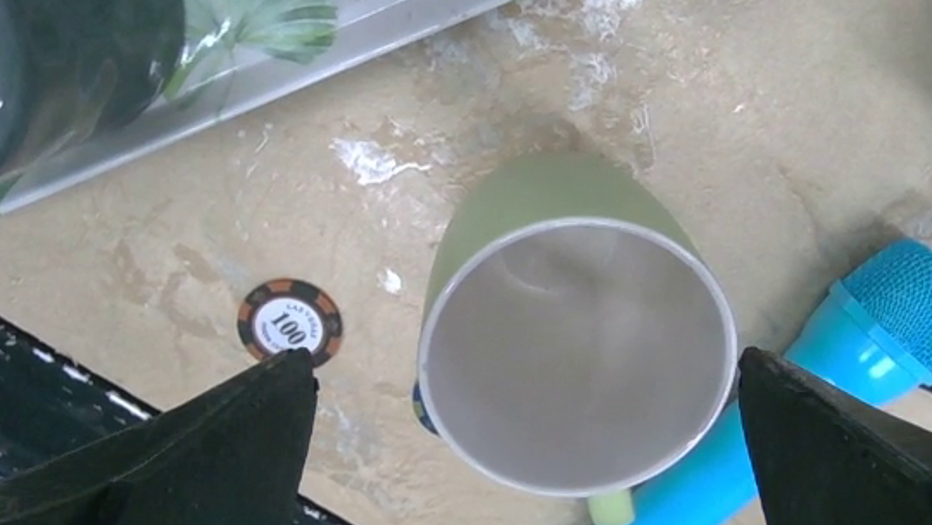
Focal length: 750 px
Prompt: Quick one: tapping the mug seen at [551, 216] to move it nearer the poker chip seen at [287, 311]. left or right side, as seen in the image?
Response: right

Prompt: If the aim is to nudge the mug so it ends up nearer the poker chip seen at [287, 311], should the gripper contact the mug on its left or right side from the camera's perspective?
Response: right

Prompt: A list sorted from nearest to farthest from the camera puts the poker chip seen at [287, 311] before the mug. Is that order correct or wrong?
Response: wrong

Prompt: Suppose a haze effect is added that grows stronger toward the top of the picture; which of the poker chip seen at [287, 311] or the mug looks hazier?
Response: the mug

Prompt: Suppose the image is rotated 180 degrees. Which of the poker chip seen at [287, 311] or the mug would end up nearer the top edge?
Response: the poker chip

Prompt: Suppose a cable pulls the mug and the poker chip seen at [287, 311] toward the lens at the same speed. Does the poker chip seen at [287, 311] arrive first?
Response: no

